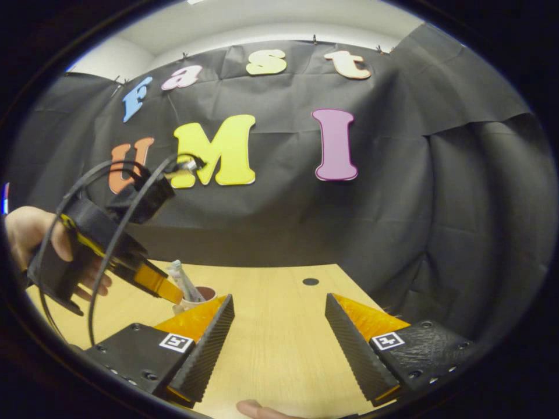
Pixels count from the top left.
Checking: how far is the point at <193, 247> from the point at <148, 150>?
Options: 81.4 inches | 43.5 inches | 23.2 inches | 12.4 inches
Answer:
23.2 inches
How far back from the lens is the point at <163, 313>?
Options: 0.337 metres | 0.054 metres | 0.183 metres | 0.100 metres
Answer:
0.337 metres
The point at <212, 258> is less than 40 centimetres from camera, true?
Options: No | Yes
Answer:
No
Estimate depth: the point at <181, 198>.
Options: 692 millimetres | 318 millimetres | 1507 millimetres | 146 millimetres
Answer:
692 millimetres
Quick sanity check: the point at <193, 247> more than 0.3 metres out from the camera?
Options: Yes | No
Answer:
Yes
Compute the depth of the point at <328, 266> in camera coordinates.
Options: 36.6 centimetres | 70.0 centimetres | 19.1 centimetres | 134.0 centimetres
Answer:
70.0 centimetres
